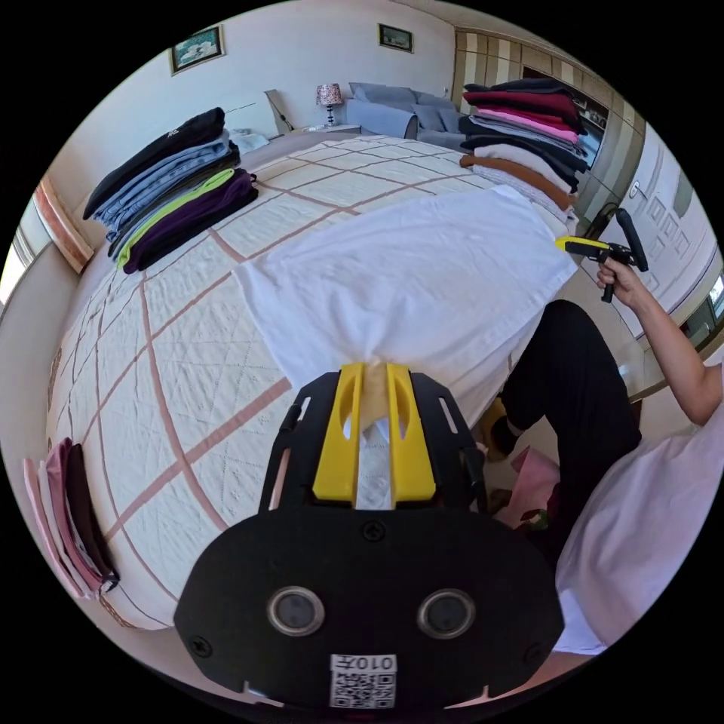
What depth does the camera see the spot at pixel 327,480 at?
About 6.5 cm.
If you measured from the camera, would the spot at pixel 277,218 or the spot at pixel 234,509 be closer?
The spot at pixel 234,509.
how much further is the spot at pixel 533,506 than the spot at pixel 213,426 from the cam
About 15.8 cm.
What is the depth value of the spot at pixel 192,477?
About 14.5 cm.
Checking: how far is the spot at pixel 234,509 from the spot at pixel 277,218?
About 43.2 cm.
